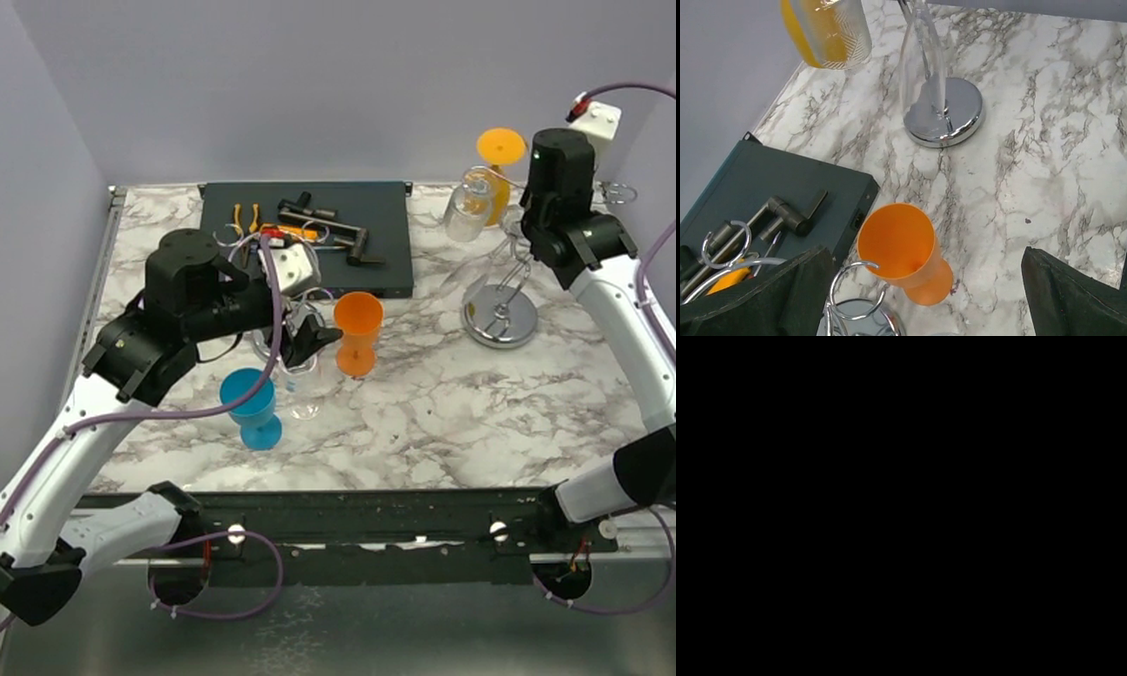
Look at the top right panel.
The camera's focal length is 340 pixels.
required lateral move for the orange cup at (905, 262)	Left
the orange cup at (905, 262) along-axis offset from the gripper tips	15.1 cm
